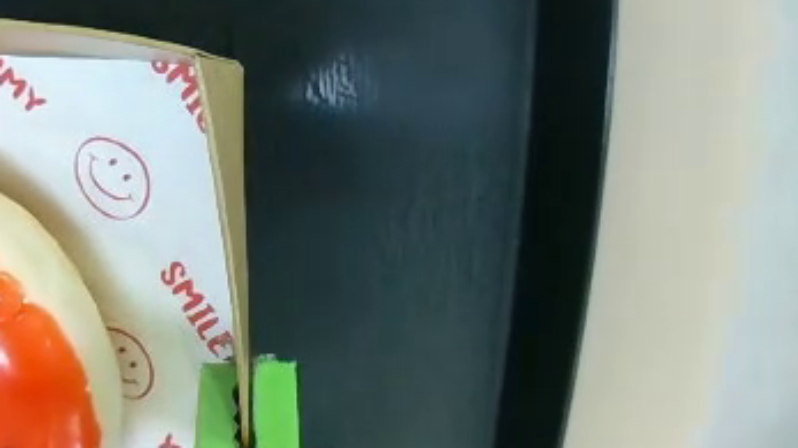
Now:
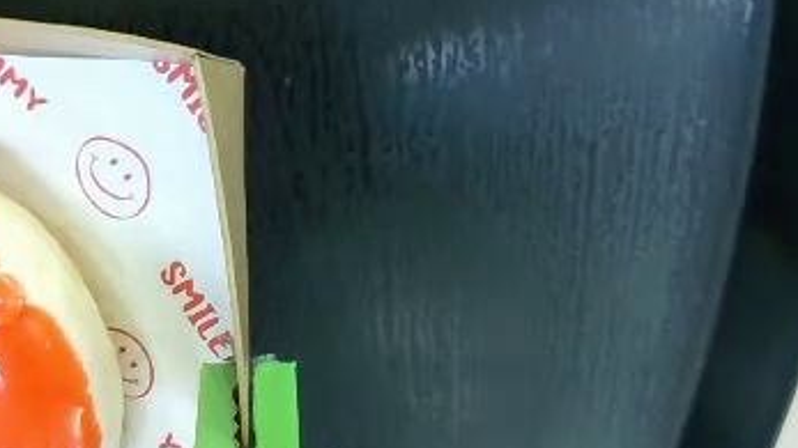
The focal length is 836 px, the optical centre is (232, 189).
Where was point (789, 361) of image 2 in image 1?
[589, 225]
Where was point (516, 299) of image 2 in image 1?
[358, 181]
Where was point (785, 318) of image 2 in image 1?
[580, 189]
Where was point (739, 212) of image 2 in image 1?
[535, 111]
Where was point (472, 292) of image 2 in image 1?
[322, 174]
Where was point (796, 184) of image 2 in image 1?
[574, 80]
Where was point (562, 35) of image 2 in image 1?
out of view
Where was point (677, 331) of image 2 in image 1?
[497, 213]
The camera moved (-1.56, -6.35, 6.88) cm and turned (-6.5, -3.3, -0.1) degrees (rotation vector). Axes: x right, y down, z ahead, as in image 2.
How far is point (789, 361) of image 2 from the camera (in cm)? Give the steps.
Match in image 1: (589, 225)
Lens distortion: too large to triangulate
Estimated depth: about 18.7 cm
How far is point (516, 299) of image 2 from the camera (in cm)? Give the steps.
Match in image 1: (358, 181)
Lens distortion: too large to triangulate
Estimated depth: about 21.0 cm
